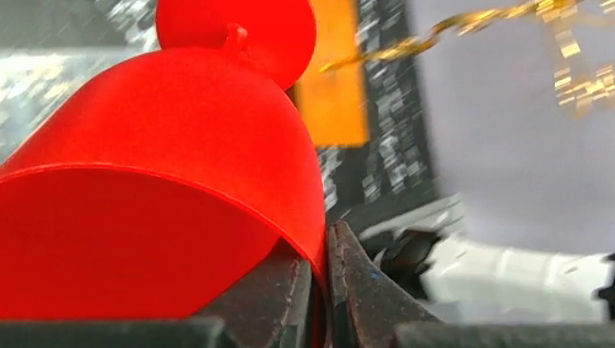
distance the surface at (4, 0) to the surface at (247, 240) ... 0.422 metres
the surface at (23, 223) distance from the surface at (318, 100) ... 0.575 metres
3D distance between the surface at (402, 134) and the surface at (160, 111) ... 0.755 metres
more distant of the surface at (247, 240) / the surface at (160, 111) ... the surface at (247, 240)
